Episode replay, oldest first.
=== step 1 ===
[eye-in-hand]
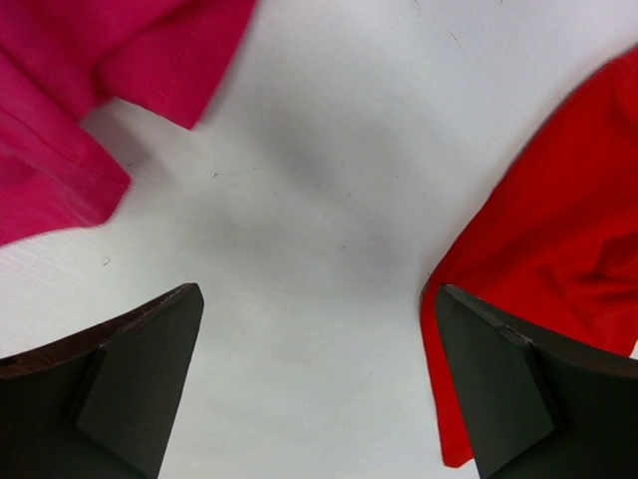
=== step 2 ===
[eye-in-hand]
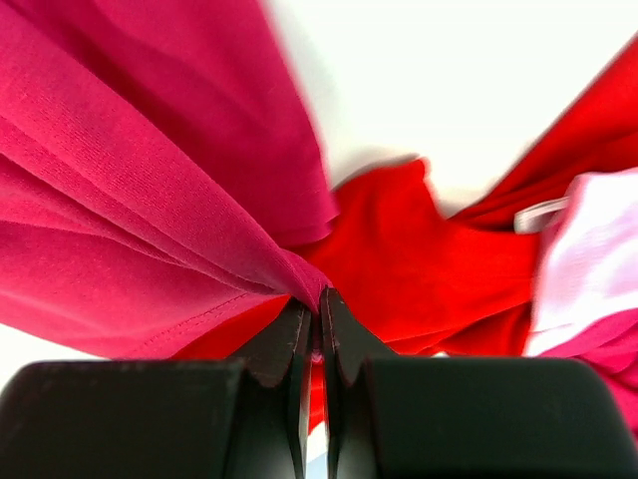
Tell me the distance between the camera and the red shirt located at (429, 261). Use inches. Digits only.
7.1
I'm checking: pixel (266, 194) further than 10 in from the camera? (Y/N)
N
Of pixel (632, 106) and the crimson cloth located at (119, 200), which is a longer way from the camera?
pixel (632, 106)
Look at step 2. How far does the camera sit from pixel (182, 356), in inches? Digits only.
7.2
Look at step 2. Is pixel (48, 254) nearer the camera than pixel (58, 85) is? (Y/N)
N
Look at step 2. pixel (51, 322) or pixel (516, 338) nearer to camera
pixel (51, 322)
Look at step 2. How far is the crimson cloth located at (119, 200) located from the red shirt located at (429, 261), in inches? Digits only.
5.1
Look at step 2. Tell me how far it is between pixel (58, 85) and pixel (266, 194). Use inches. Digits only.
2.8
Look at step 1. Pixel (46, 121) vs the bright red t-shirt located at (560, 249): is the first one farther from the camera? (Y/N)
N
